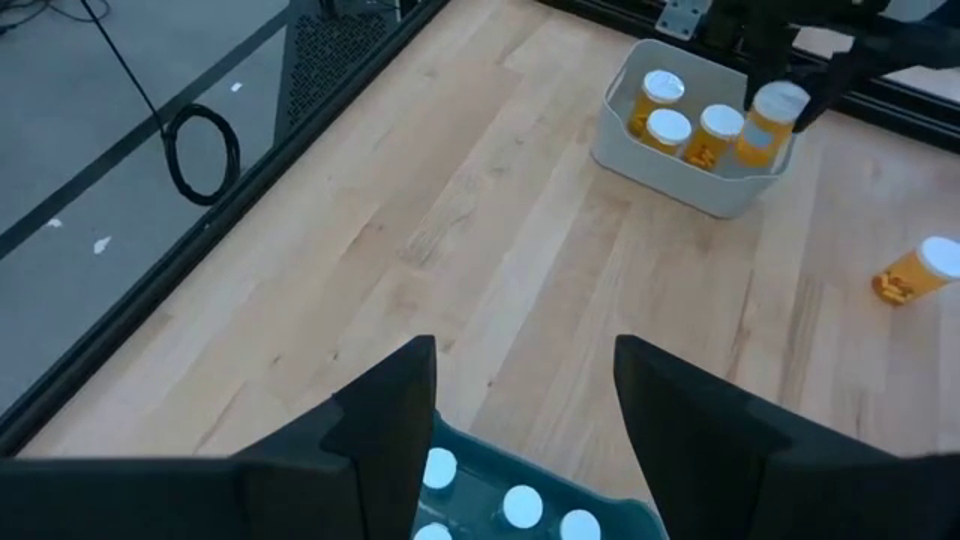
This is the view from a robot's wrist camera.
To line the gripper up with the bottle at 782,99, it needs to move 0.250 metres right.
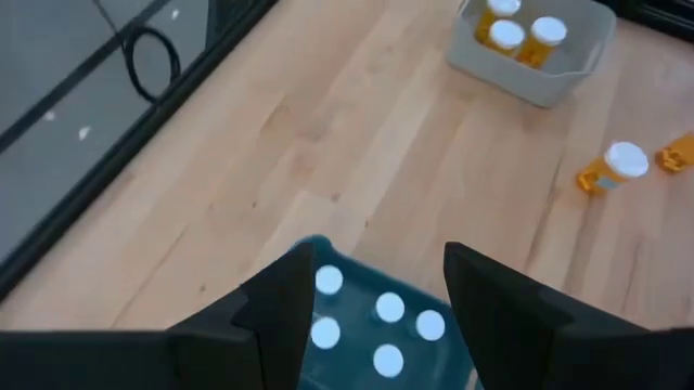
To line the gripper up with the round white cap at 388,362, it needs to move 0.024 metres right.
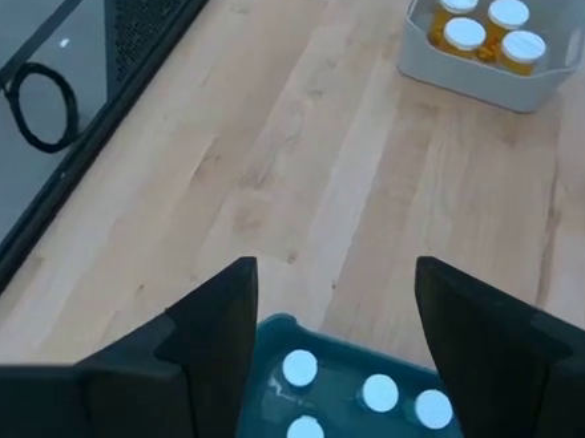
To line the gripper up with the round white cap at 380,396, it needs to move 0.050 metres right.
